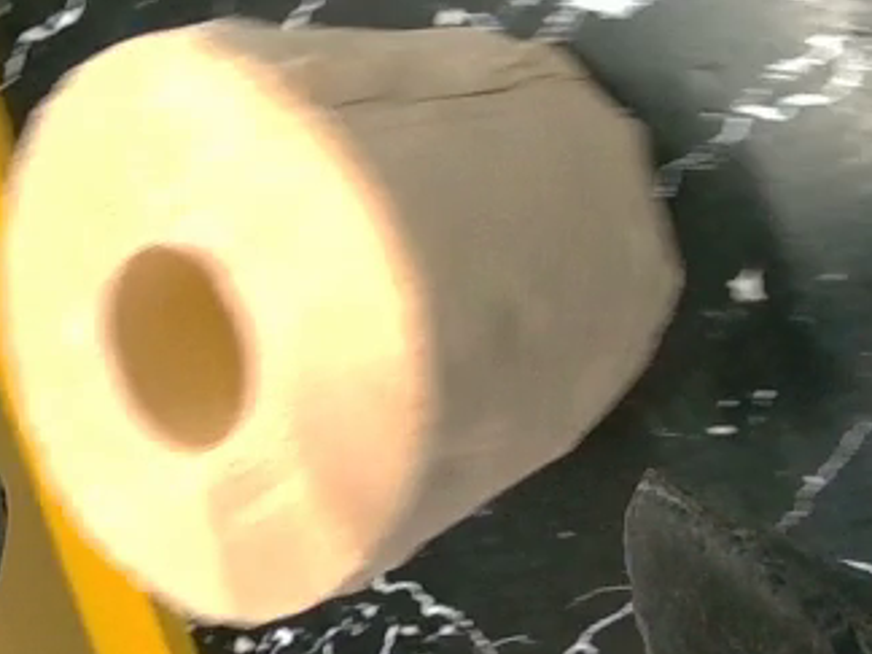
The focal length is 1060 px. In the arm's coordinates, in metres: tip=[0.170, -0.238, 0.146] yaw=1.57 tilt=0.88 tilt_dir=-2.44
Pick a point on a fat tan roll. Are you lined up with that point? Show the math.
Fat tan roll: pixel (332, 275)
Spot straight below the gripper: (435, 439)
Offset right in the picture ~ -0.014 m
Offset up in the picture ~ 0.027 m
Picture right, in the arm's axes = (cos(yaw), sin(yaw)) = (cos(1.57), sin(1.57)) = (0.001, 1.000)
Picture up, in the arm's axes = (-sin(yaw), cos(yaw)) = (-1.000, 0.001)
Move = offset right * picture right + offset up * picture up = -0.014 * (0.001, 1.000) + 0.027 * (-1.000, 0.001) = (-0.027, -0.014) m
Goal = tip + move = (0.170, -0.238) + (-0.027, -0.014) = (0.143, -0.252) m
Length of the move = sqrt((-0.027)**2 + (-0.014)**2) = 0.030 m
Lined up (within 0.02 m)? 0.030 >= 0.02, so no
